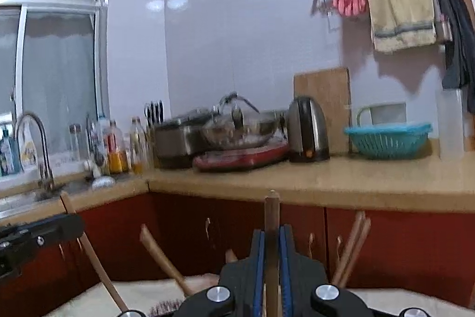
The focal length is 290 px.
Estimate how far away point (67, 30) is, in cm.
131.2
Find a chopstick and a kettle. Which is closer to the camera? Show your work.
Chopstick: at (173, 272), depth ≈ 30.4 cm
Kettle: at (308, 129), depth ≈ 93.1 cm
Comparison: 30.4 < 93.1
Answer: chopstick
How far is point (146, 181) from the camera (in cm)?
101.5
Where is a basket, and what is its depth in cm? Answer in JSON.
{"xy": [380, 141], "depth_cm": 81.8}
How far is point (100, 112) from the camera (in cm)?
145.7
